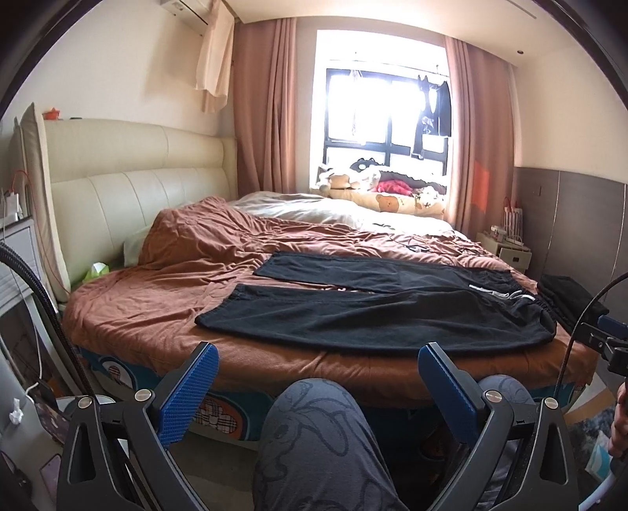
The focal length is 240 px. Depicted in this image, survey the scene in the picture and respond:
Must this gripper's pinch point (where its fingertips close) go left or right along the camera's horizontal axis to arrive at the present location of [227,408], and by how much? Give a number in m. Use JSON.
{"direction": "left", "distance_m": 0.185}

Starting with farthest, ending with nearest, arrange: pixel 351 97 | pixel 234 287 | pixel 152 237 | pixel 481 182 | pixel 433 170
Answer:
pixel 433 170
pixel 351 97
pixel 481 182
pixel 152 237
pixel 234 287

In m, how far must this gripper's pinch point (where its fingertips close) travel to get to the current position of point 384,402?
0.32

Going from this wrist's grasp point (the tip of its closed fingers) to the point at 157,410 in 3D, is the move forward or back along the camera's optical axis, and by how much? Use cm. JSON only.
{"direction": "back", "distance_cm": 6.7}

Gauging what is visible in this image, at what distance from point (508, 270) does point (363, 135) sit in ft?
6.77

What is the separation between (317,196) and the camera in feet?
5.80

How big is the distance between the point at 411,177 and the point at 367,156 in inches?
24.63

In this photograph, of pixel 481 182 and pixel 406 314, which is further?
pixel 481 182

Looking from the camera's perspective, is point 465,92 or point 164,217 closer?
point 164,217

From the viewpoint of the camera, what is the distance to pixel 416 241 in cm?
112.6

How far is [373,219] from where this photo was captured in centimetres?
156.1

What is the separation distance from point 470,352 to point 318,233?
0.93m

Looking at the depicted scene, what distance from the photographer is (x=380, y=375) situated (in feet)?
1.19

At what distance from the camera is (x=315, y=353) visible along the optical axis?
40.9 cm

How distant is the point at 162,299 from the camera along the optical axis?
1.827 ft

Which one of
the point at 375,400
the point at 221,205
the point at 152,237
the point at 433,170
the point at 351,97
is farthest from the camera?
the point at 433,170

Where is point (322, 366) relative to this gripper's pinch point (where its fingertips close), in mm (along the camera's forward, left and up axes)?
(248, -11, -120)

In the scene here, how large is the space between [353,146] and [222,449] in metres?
2.67

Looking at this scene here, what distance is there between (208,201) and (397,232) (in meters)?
1.02

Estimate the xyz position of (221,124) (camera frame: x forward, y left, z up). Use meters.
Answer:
(1.620, 0.780, 1.227)

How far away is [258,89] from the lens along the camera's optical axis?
1.52 meters

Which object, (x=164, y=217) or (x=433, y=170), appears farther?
(x=433, y=170)

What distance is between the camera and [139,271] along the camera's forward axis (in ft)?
2.30

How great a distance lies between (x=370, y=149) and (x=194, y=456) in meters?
2.77

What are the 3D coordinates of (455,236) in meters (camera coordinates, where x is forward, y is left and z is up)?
(1.205, -0.797, 0.201)

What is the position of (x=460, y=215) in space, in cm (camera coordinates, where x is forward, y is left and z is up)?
(172.3, -122.0, 47.6)

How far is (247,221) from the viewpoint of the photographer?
1201 millimetres
